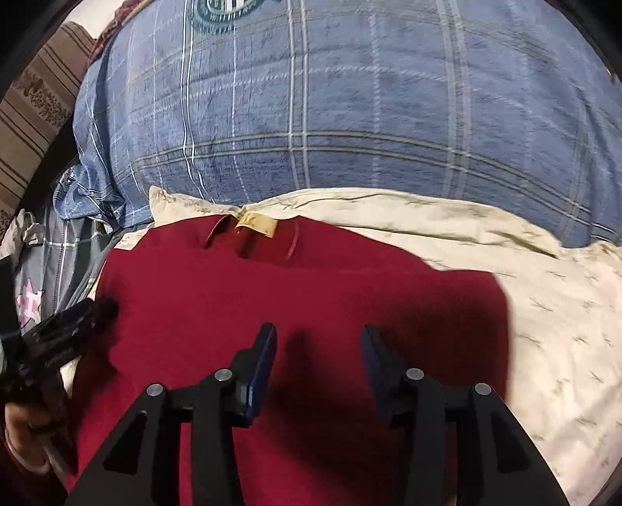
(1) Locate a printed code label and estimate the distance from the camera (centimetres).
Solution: There isn't a printed code label in this view.
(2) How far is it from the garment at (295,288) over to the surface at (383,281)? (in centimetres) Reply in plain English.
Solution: The distance of the garment at (295,288) from the surface at (383,281) is about 5.6 centimeters.
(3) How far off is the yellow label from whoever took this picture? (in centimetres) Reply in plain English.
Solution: Relative to the camera, the yellow label sits at a depth of 21.9 centimeters.
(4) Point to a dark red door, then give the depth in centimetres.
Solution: I can't find the dark red door in this picture.
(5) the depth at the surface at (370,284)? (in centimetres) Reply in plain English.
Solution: The surface at (370,284) is at a depth of 14.4 centimeters.
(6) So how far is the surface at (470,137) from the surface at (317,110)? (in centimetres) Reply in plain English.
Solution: The direct distance between the surface at (470,137) and the surface at (317,110) works out to 14.8 centimeters.
